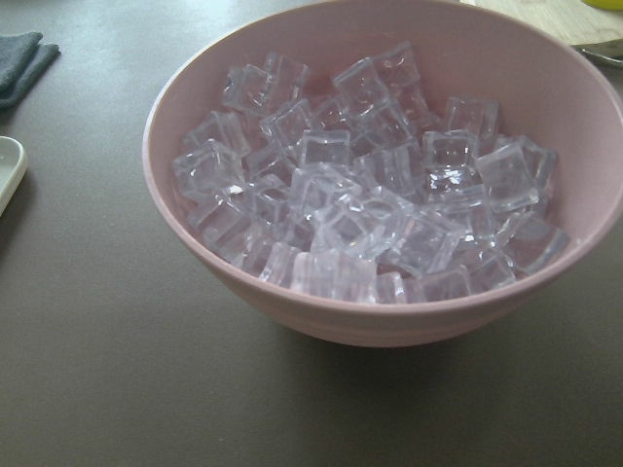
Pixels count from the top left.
Is point (59, 222) more remote from the camera than point (539, 359)? Answer: Yes.
Is point (247, 436) more remote from the camera than point (356, 328)? Answer: Yes.
Is point (272, 101) more remote from the camera than point (189, 433)? Answer: Yes.
How far does the camera sit from point (225, 78) in mm? Answer: Approximately 238 millimetres.
